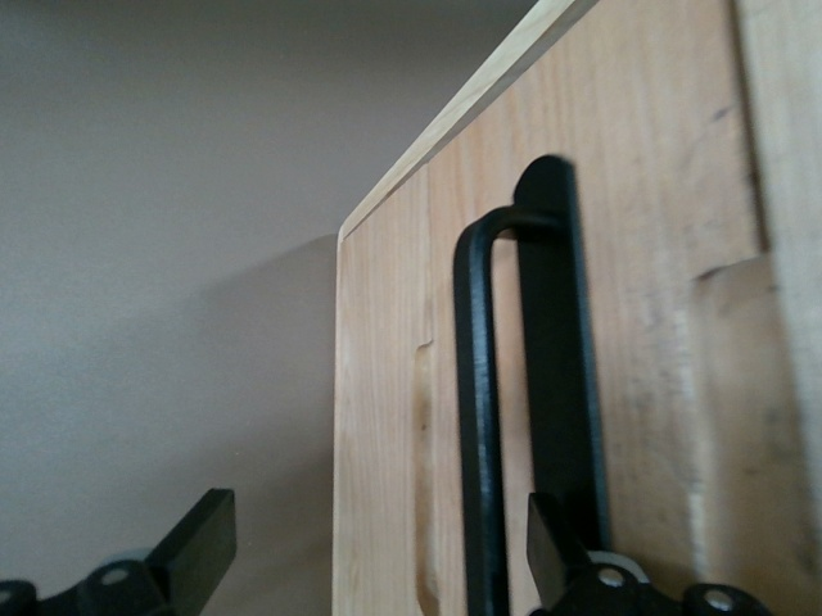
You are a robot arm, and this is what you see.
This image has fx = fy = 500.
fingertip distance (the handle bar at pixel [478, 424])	0.050 metres
